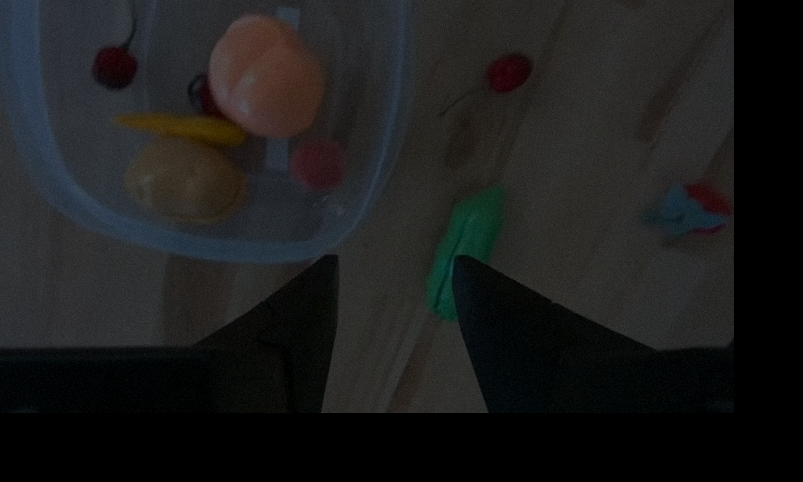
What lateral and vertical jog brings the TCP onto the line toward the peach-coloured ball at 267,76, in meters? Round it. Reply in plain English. Shift it 0.05 m left and 0.06 m up.
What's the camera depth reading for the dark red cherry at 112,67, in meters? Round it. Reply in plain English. I'd estimate 0.18 m.
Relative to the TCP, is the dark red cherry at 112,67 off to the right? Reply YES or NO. NO
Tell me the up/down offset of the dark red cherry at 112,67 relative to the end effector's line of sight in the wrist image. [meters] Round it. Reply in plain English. It's 0.06 m up.
